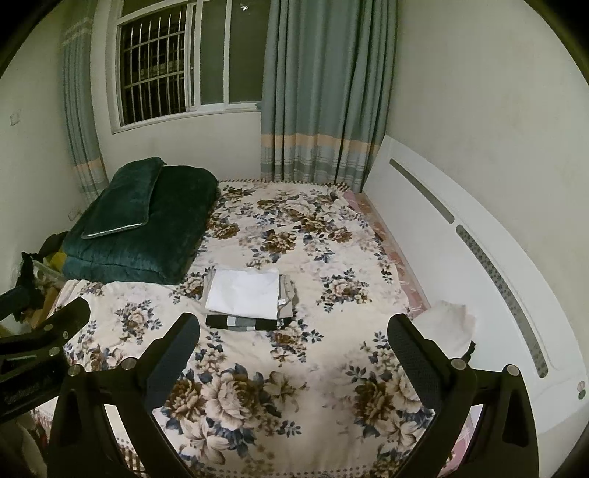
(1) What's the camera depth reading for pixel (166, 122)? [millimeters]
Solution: About 1417 millimeters
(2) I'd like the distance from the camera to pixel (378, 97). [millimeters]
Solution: About 1316 millimeters
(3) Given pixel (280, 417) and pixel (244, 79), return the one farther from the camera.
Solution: Pixel (244, 79)
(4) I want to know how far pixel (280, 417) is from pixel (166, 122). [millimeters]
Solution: About 2062 millimeters
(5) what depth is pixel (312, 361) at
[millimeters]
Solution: About 721 millimeters
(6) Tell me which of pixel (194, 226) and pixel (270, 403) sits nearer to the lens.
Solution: Pixel (270, 403)
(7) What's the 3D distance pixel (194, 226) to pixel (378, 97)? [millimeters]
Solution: About 1552 millimeters
